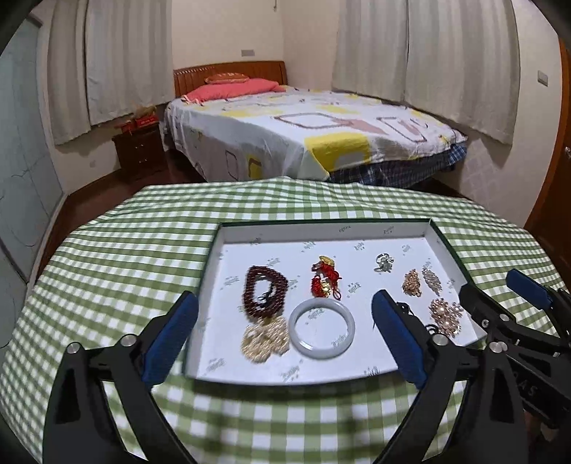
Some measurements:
**What's the spatial distance between the dark wooden nightstand at pixel (139, 153) and the white tray at pixel (321, 236), in inches? Round it.**
79in

**What's the spatial distance between the bed at pixel (306, 135) and the red knot charm at pixel (324, 283), in inches? Round it.**
16in

**What's the spatial distance between the spot at (232, 145) and the spot at (222, 420), in inches? Round it.**
31in

**What's the spatial distance between the spot at (211, 87) and the spot at (445, 326), in inches? Round it.**
88in

